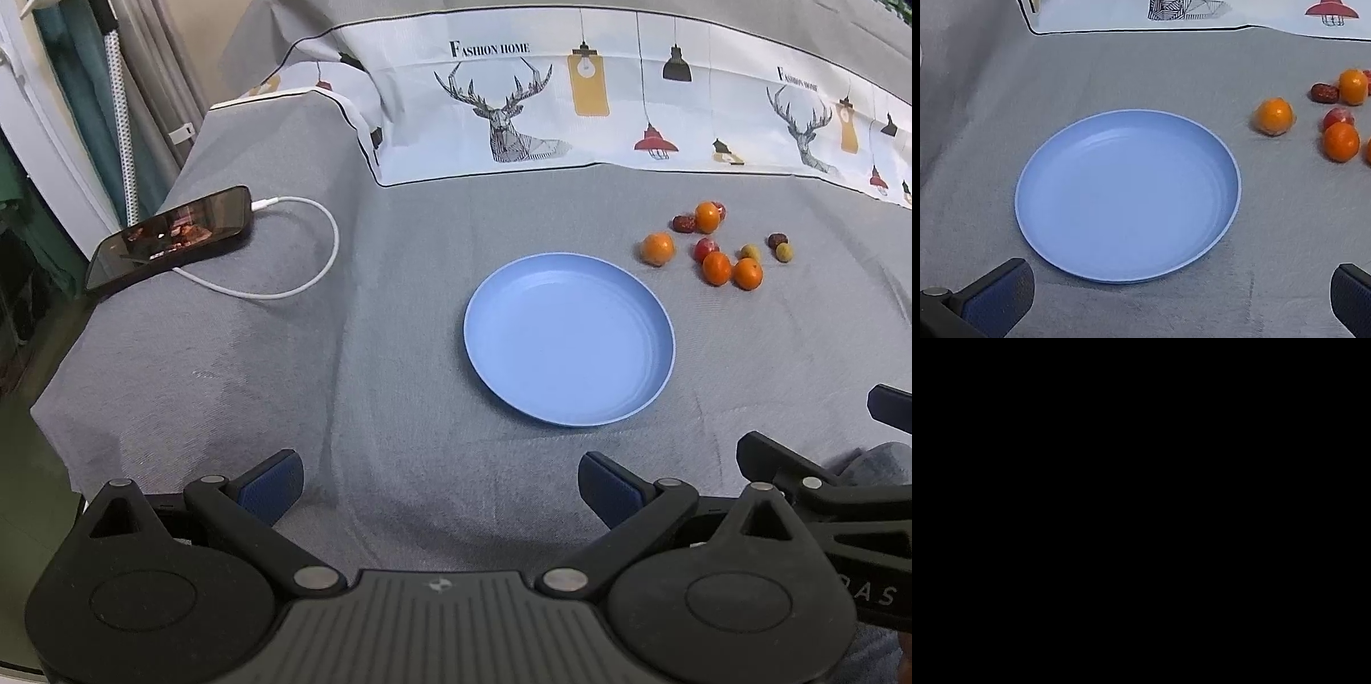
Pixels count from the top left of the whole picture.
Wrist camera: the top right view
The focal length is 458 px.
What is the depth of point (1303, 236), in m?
0.371
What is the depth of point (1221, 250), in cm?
36.6
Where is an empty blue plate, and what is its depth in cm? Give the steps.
Location: (1125, 197)
Edges: (1014, 196), (1240, 196)
Size in the image = 1240 − 1014 = 226 px
True size ≈ 20.1 cm
Distance = focal length × true size ÷ size in the image = 458 × 20.1 ÷ 226 = 40.7 cm
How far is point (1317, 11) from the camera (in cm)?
63.1
